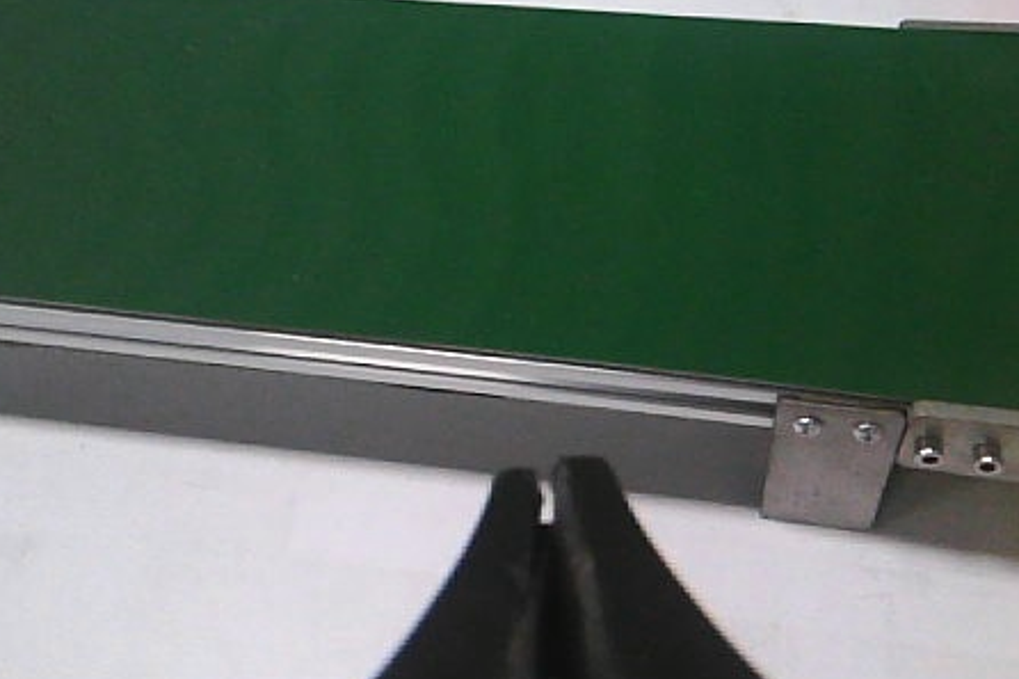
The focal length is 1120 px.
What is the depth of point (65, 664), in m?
0.34
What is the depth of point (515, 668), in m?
0.08
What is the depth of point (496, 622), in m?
0.08
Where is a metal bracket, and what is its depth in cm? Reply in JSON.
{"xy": [830, 467], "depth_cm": 31.6}
